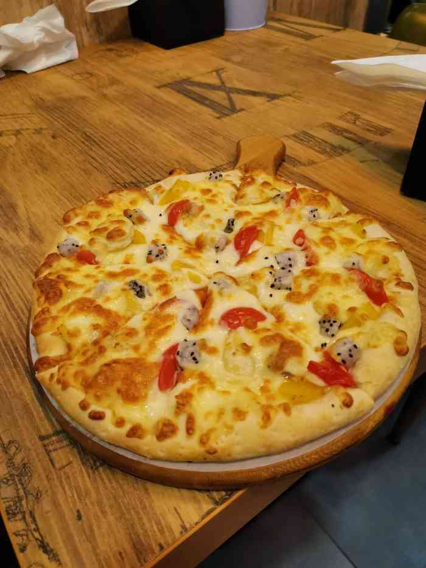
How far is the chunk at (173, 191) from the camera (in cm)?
36.6
